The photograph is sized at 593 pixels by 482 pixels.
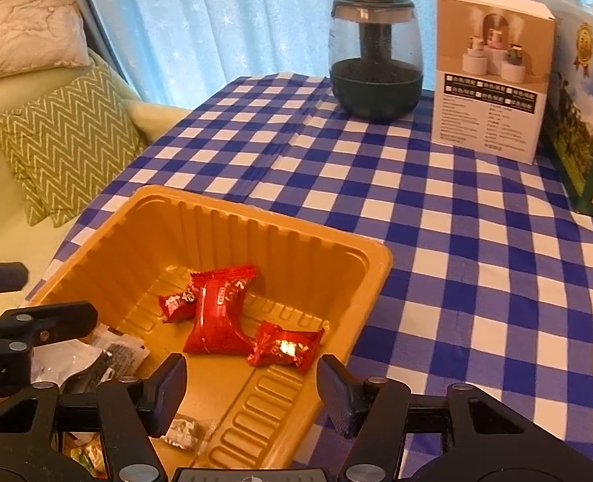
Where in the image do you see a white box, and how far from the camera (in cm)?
[491, 76], 35.6 cm

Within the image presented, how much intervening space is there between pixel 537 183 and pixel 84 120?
3.551 feet

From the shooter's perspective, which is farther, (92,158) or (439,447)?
(92,158)

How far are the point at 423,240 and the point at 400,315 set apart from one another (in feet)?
0.27

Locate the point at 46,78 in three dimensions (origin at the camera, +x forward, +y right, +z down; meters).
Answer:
(0.928, -0.742, -0.520)

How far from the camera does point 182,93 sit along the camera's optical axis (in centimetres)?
111.3

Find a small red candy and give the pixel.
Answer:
(175, 304)

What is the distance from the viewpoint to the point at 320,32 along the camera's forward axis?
76.0 centimetres

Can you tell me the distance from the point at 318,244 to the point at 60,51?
45.43 inches

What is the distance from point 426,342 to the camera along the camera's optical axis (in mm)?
254

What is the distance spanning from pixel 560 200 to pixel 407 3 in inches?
11.28

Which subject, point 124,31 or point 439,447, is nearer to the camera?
point 439,447

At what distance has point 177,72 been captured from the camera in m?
1.07

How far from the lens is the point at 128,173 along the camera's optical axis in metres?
0.45

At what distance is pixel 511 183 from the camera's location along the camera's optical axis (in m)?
0.37

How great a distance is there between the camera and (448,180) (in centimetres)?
38.2

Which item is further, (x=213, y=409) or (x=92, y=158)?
(x=92, y=158)

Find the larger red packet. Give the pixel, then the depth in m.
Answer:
(219, 313), 0.253 m

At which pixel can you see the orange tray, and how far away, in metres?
(371, 275), 0.223 metres

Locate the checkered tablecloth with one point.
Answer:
(484, 275)

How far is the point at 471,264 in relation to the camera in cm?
29.6

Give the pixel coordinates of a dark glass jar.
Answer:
[376, 60]

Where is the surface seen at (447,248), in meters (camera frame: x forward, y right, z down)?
(0.312, 0.129, 0.005)
